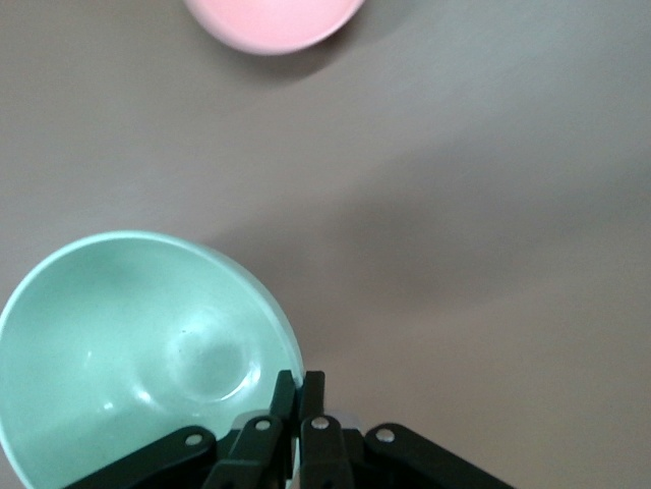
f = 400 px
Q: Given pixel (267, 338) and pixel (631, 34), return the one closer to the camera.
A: The closer one is pixel (267, 338).
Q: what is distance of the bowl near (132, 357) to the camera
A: Depth: 19.7 centimeters.
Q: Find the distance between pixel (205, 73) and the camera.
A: About 31.8 centimeters from the camera.
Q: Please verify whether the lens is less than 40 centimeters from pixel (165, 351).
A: yes
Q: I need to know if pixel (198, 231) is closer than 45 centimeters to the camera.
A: yes
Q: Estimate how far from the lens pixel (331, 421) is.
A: I'd say 11.8 centimeters.
